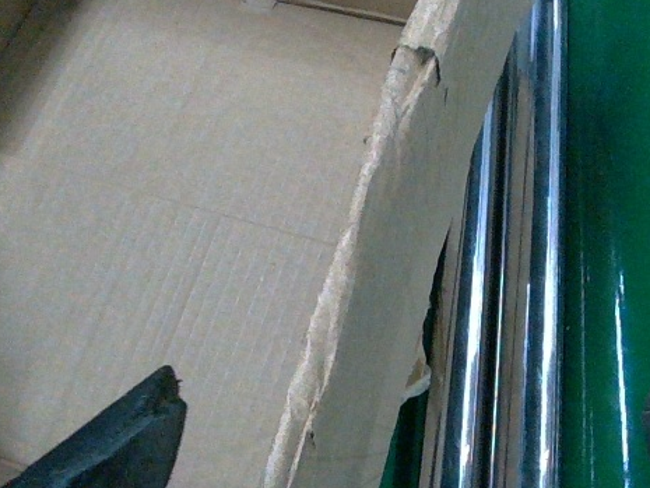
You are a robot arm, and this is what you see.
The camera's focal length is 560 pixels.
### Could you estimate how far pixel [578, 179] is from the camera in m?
0.304m

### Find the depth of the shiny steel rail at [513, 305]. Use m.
0.280m

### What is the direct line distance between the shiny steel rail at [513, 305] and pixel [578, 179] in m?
0.085m

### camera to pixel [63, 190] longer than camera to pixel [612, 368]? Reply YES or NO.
YES

